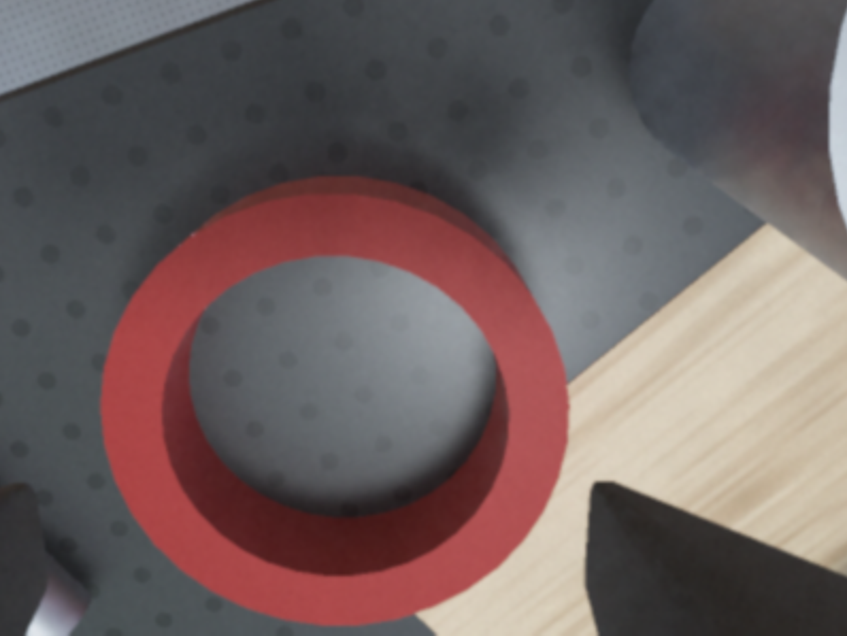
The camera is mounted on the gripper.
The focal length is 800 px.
how far sideways is point <158, 347> from the tool tip
A rough figure will do. Tell me briefly.
Answer:
Close to 4 centimeters to the left.
sideways and vertical correction to aim the gripper at the roll of tape at <292, 543>? A rough figure will do. Answer in a sentence.
Answer:
Move 1 centimeter to the left and 6 centimeters down to align with the roll of tape at <292, 543>.
Would the tool's pointing direction hit within 5 centimeters of point <354, 35>?
Answer:
no
